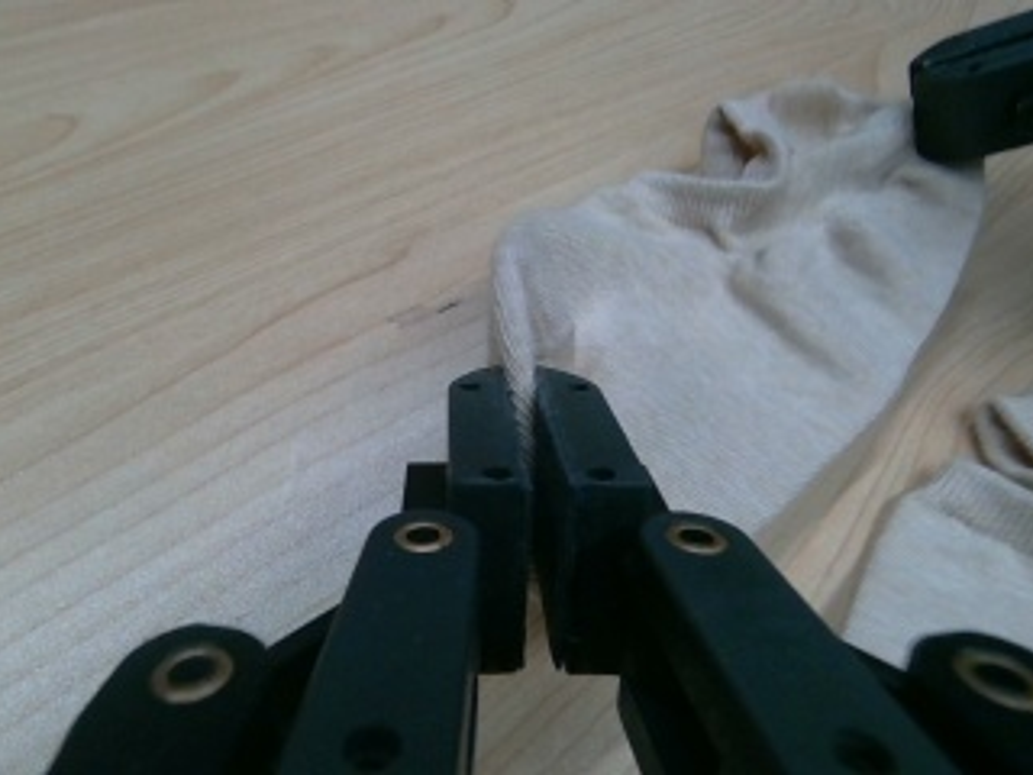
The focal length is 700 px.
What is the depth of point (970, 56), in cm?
16.9
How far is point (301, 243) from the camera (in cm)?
17.8
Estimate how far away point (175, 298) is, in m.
0.16
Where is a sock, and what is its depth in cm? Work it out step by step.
Location: (737, 285)
Edges: (597, 191), (902, 373)
Size in pixels = sqrt((902 - 597)^2 + (373 - 191)^2) = 355 px
True size ≈ 8.3 cm
Distance from the camera = focal length * true size / size in pixels = 700 * 8.3 / 355 = 16.4 cm
